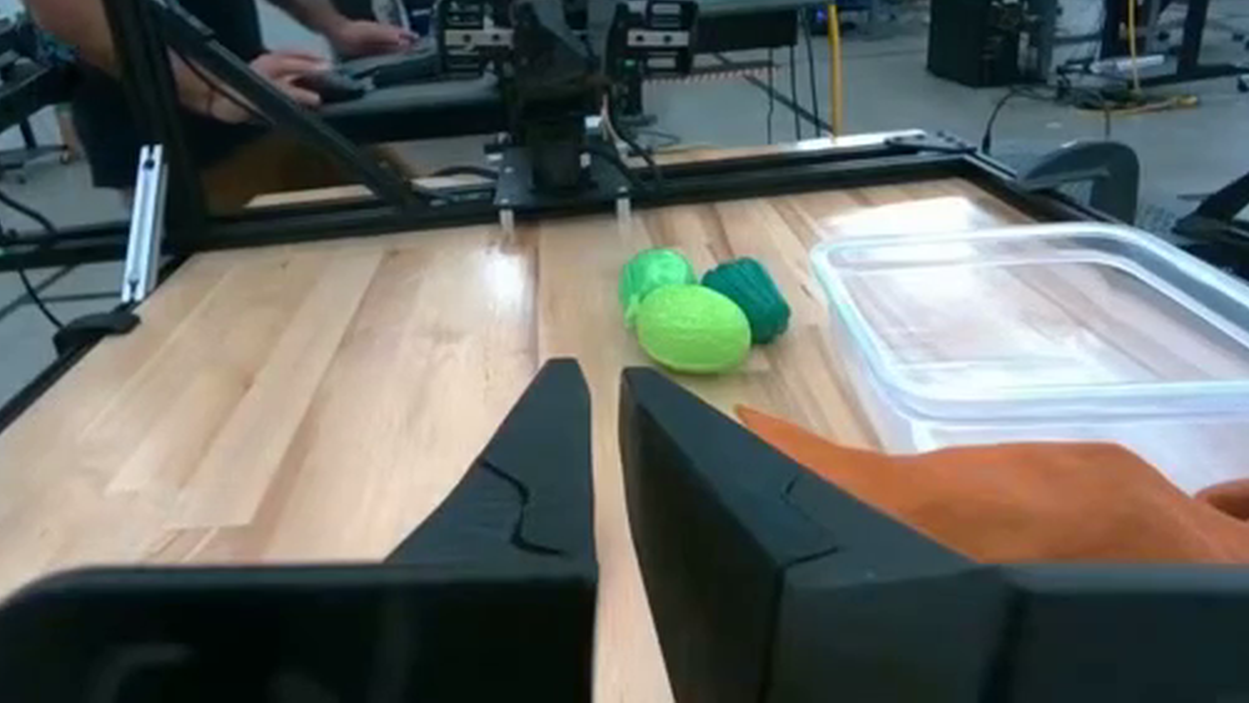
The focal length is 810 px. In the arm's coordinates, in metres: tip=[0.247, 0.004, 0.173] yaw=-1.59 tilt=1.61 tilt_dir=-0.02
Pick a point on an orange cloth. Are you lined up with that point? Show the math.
Orange cloth: at (1013, 502)
Where the gripper would land if it went straight down: below the image
Error right in the image ≈ 0.142 m
Error up in the image ≈ 0.127 m
Image right, in the arm's axes = (cos(yaw), sin(yaw)) = (cos(-1.59), sin(-1.59)) = (-0.019, -1.000)
Image up, in the arm's axes = (-sin(yaw), cos(yaw)) = (1.000, -0.019)
Move = error right × image right + error up × image up = 0.142 × (-0.019, -1.000) + 0.127 × (1.000, -0.019) = (0.124, -0.144) m
New position = tip + move = (0.247, 0.004) + (0.124, -0.144) = (0.371, -0.140) m
Distance to move = √(0.124² + (-0.144)²) = 0.190 m
Lined up (within 0.02 m)? 0.190 ≥ 0.02, so no
